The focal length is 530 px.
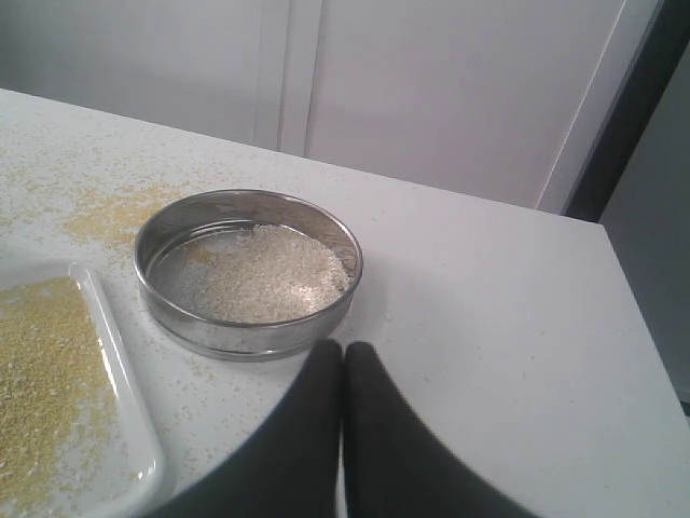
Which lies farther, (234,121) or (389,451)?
(234,121)

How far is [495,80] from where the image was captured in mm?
974

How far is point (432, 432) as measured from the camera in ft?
1.345

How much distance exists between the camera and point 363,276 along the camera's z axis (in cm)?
55.2

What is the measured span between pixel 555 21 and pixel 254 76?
1.824 ft

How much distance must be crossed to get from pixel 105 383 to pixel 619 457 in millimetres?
397

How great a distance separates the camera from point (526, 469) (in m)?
0.396

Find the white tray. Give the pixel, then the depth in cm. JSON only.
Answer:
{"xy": [127, 398], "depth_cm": 38.7}

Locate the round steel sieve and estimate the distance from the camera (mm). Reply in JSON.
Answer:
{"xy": [248, 271], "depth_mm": 521}

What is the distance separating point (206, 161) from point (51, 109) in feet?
0.829

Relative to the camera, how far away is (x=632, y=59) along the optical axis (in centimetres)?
91.2

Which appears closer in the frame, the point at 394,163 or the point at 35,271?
the point at 35,271

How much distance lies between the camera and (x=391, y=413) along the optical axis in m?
0.086

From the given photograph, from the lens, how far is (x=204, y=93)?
110.4 centimetres

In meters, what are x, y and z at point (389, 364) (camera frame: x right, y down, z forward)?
(0.040, 0.110, 0.459)

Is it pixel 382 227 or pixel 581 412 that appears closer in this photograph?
pixel 581 412

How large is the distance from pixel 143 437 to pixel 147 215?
0.927 feet

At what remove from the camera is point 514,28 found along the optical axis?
918 millimetres

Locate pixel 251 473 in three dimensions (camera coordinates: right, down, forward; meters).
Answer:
(-0.012, 0.030, 0.067)
